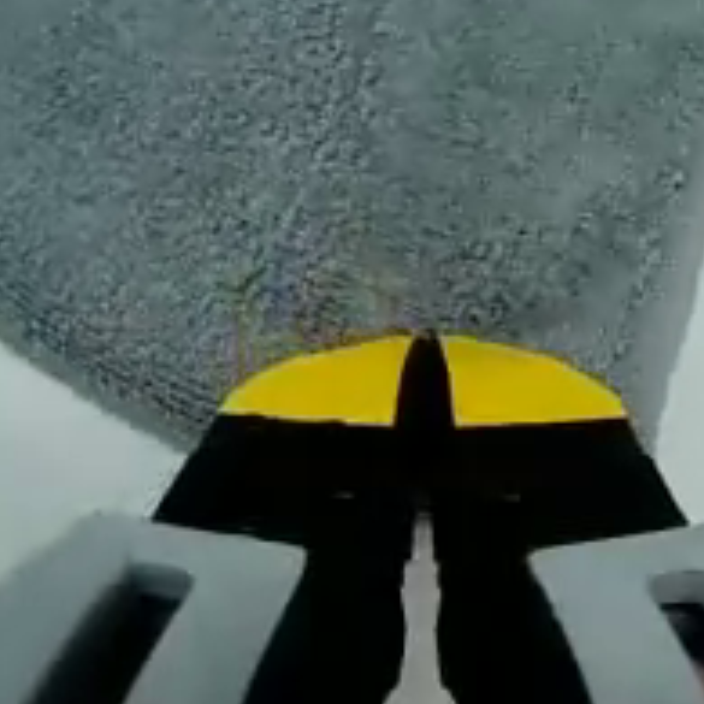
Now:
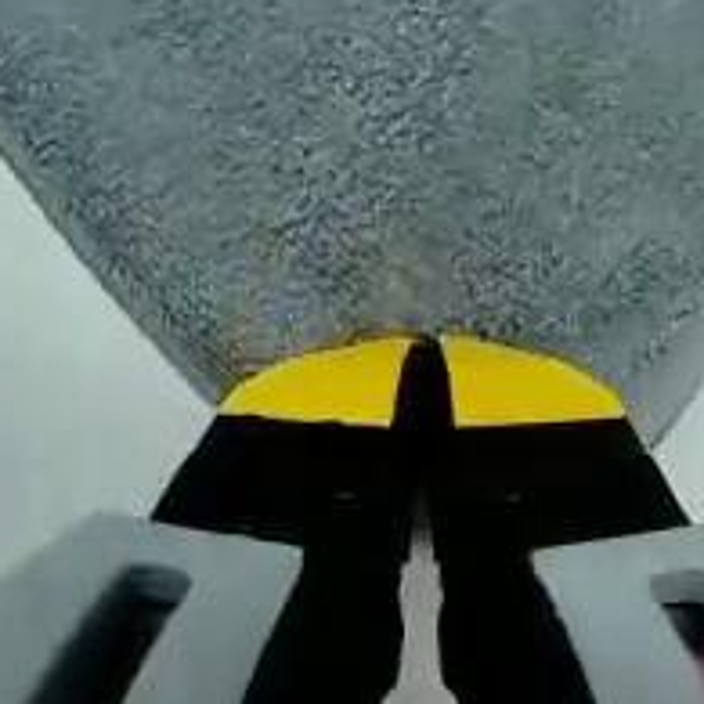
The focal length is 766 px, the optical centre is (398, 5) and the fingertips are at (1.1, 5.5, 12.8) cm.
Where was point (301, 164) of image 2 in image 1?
[242, 216]
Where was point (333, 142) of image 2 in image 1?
[267, 185]
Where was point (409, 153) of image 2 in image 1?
[346, 173]
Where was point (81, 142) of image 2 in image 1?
[17, 264]
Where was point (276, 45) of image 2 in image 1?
[176, 107]
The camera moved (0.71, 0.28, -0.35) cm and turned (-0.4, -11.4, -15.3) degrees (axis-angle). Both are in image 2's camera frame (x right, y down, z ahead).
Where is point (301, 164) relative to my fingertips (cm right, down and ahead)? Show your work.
In image 1: (242, 216)
Lens distortion: too large to triangulate
Estimated depth ≈ 13.8 cm
Right of the camera = (x - centre x) · depth / focal length = (301 - 398) · 13.8 / 766 = -1.7 cm
Down from the camera = (y - centre y) · depth / focal length = (164 - 5) · 13.8 / 766 = 2.9 cm
From the fingertips = (right, down, depth) - fingertips = (-1.7, 2.9, 13.8) - (1.1, 5.5, 12.8) = (-2.8, -2.6, 1.0) cm
Between the fingers? no
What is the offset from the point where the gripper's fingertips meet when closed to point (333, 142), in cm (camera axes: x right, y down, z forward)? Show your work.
In image 1: (267, 185)
Lens distortion: too large to triangulate
Estimated depth ≈ 14.0 cm
Right of the camera = (x - centre x) · depth / focal length = (333 - 398) · 14.0 / 766 = -1.2 cm
Down from the camera = (y - centre y) · depth / focal length = (142 - 5) · 14.0 / 766 = 2.5 cm
From the fingertips = (right, down, depth) - fingertips = (-1.2, 2.5, 14.0) - (1.1, 5.5, 12.8) = (-2.3, -3.0, 1.2) cm
Between the fingers? no
